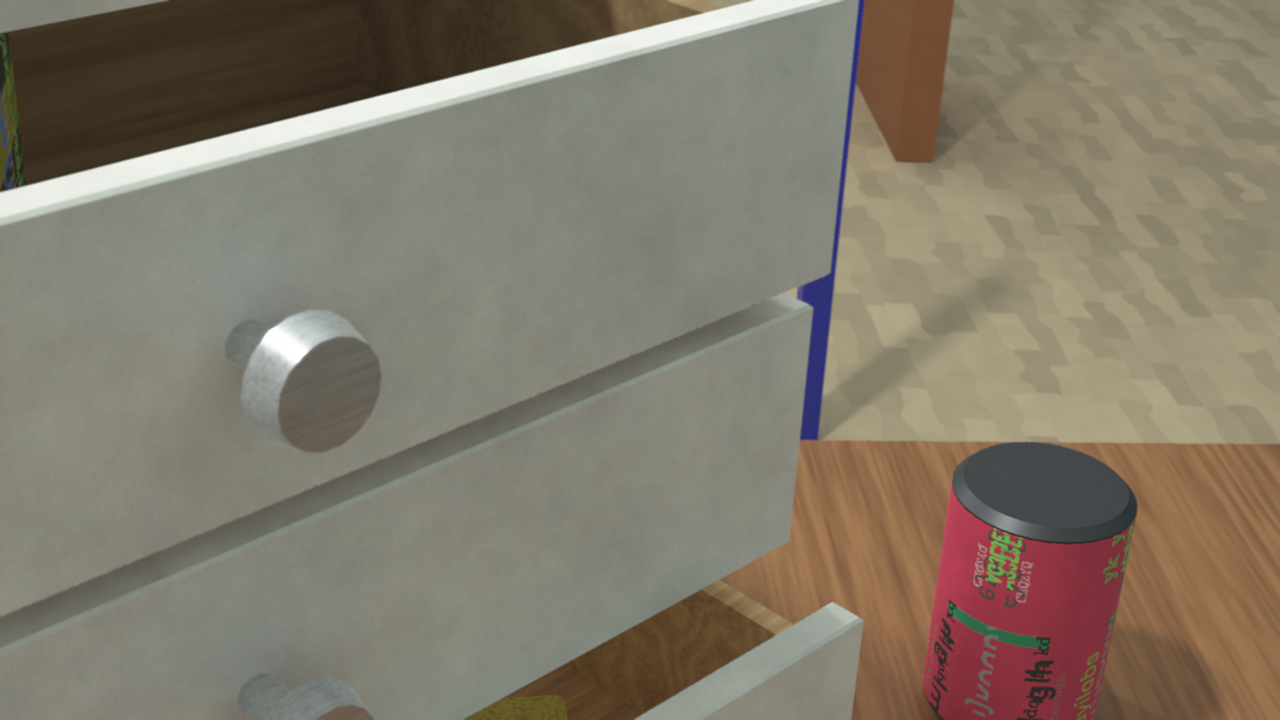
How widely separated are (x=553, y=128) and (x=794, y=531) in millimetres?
522

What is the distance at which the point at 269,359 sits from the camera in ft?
1.107

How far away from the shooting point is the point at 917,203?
3000 millimetres

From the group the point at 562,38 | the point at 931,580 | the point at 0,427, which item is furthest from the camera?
the point at 931,580

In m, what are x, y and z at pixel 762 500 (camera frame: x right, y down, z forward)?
(0.035, 0.040, 0.524)

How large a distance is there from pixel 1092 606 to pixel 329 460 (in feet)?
1.382

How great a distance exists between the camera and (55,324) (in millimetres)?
329

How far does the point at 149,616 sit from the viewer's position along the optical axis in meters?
0.376

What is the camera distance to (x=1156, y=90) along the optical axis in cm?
357.1

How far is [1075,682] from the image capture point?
740mm

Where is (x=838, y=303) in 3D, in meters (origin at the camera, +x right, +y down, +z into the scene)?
(0.289, -0.082, 2.648)

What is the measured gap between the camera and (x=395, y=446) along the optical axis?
0.402 m

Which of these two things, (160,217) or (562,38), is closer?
(160,217)

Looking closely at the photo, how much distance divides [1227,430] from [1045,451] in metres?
1.715

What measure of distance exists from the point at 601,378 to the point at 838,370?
2019 millimetres

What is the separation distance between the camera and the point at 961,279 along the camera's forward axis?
2742 millimetres

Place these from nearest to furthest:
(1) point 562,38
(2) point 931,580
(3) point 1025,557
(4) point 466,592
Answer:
(4) point 466,592
(1) point 562,38
(3) point 1025,557
(2) point 931,580

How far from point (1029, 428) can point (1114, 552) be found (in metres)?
1.659

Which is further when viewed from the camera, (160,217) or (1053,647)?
(1053,647)

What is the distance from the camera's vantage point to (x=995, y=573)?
28.29 inches

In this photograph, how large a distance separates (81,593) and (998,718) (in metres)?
0.468

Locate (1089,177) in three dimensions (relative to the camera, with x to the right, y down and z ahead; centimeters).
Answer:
(77.5, -31.5, 314.0)
